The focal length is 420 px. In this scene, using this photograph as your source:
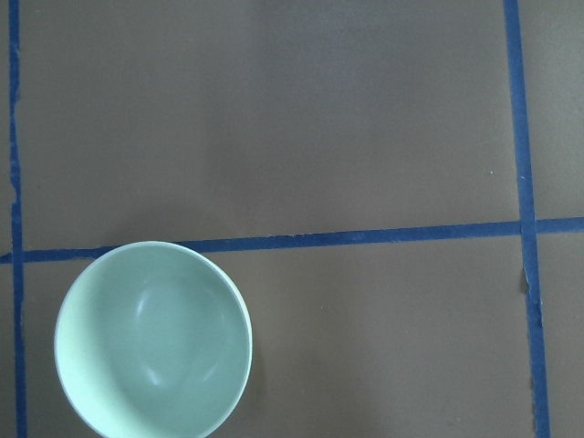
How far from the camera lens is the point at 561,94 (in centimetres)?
30.3

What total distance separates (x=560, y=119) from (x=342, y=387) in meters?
0.253

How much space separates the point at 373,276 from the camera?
0.316m

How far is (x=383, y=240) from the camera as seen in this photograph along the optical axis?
12.43 inches

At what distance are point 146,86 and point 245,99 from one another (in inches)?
3.26

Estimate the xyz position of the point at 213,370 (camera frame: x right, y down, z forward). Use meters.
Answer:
(-0.060, 0.115, 0.319)

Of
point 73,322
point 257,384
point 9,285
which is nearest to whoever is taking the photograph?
point 73,322

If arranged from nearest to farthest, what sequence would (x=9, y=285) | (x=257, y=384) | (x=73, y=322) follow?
(x=73, y=322)
(x=257, y=384)
(x=9, y=285)

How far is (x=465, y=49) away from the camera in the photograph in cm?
31.2

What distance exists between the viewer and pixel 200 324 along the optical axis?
325mm

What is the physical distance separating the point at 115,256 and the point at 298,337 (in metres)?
0.145

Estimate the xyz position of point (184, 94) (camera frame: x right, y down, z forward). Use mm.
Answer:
(-87, -99, 337)

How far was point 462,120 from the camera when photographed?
1.020ft

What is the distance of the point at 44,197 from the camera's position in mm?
350

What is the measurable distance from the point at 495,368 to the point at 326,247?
149mm

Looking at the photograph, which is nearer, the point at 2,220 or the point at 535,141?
the point at 535,141

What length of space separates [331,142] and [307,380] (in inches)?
7.17

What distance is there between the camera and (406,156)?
315 millimetres

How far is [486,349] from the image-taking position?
30.5 cm

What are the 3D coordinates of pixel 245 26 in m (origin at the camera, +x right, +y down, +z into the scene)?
(-0.038, -0.151, 0.333)

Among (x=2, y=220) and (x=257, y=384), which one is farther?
(x=2, y=220)

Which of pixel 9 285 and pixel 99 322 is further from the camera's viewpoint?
pixel 9 285

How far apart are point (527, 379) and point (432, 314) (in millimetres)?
80
